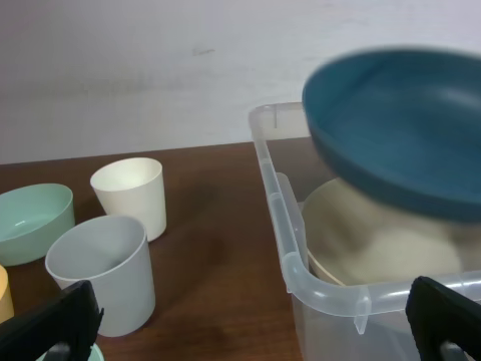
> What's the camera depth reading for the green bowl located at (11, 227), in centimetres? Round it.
41 cm
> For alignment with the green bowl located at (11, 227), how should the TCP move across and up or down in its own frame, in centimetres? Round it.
left 31 cm, then down 16 cm
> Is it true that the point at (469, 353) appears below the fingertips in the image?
yes
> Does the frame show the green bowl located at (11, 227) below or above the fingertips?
above
